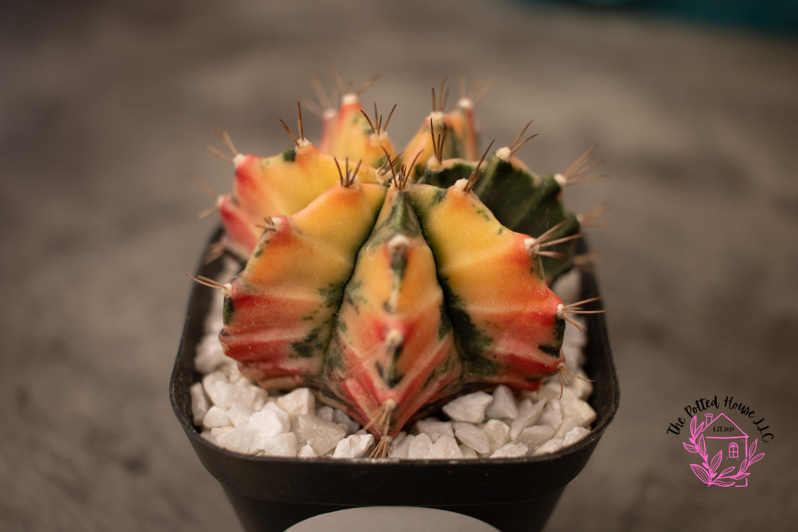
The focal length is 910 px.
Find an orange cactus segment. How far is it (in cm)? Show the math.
Location: (392, 325)
Endpoints: (382, 435), (401, 191)
Apparent size = sqrt((401 - 382)^2 + (435 - 191)^2) = 245 px
Real size: about 3.3 cm
Distance from the camera = focal length * real size / apparent size = 910 * 3.3 / 245 = 12.3 cm
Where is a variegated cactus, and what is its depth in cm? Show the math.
Location: (397, 266)
Endpoints: (218, 285), (573, 259)
Apparent size = sqrt((573 - 218)^2 + (285 - 259)^2) = 356 px
Real size: about 4.9 cm
Distance from the camera = focal length * real size / apparent size = 910 * 4.9 / 356 = 12.5 cm
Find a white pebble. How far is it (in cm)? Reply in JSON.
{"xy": [320, 433], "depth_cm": 13.4}
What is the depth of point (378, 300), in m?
0.119
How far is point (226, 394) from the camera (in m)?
0.139
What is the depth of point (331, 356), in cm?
13.0
